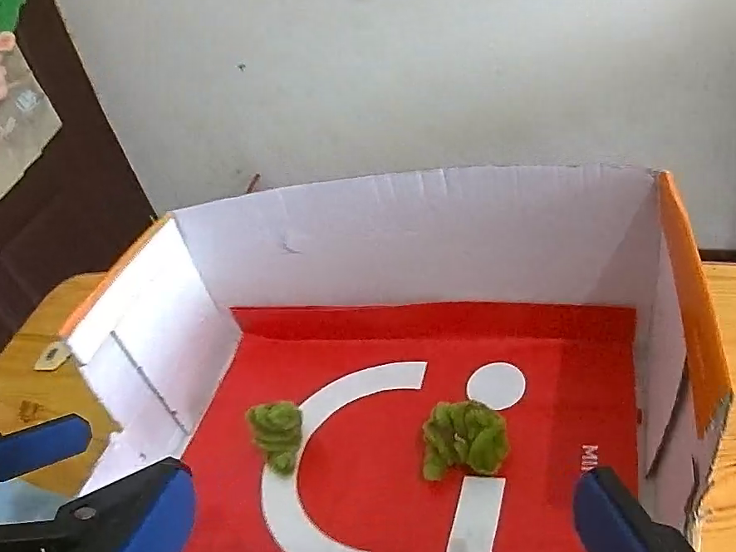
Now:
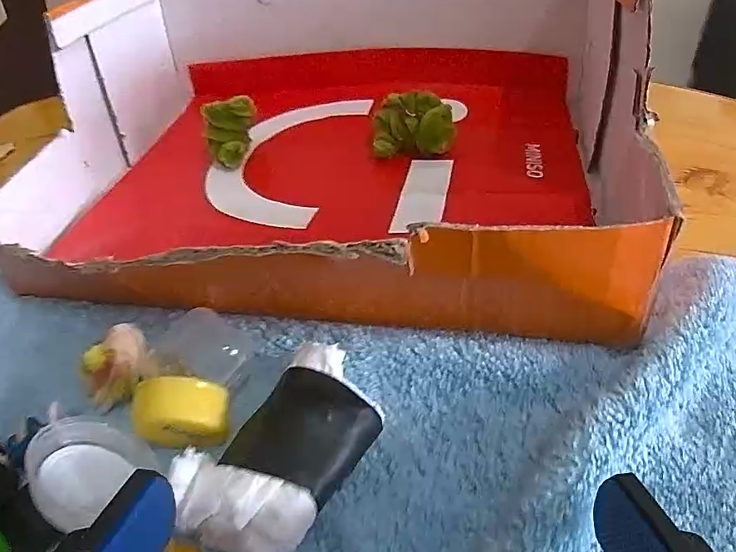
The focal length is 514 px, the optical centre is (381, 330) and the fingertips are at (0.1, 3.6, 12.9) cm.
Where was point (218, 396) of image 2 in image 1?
out of view
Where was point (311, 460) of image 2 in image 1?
out of view
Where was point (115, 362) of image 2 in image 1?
out of view
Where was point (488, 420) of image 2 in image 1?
out of view
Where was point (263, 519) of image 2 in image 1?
out of view
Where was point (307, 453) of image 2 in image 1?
out of view
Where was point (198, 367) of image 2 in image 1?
out of view
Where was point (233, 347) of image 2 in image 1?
out of view
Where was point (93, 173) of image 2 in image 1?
[152, 460]
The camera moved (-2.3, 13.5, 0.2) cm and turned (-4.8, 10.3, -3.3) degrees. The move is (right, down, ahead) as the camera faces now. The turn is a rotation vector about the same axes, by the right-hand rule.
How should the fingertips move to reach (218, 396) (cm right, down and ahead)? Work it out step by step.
Same point in image 1: out of view, so can't triangulate
Depth: about 13.9 cm
Right of the camera: about -4.6 cm
Down from the camera: about 1.8 cm
From the fingertips = (right, down, depth) - fingertips = (-4.6, 1.8, 13.9) - (0.1, 3.6, 12.9) = (-4.7, -1.8, 1.0) cm
Would closing now pinch that exact spot? maybe
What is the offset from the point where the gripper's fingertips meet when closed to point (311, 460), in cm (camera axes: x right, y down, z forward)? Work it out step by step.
Same point in image 1: out of view, so can't triangulate
Depth: about 12.7 cm
Right of the camera = (x - centre x) * depth / focal length = (311 - 381) * 12.7 / 514 = -1.7 cm
Down from the camera = (y - centre y) * depth / focal length = (460 - 330) * 12.7 / 514 = 3.2 cm
From the fingertips = (right, down, depth) - fingertips = (-1.7, 3.2, 12.7) - (0.1, 3.6, 12.9) = (-1.8, -0.4, -0.2) cm
Would closing now pinch that exact spot? yes
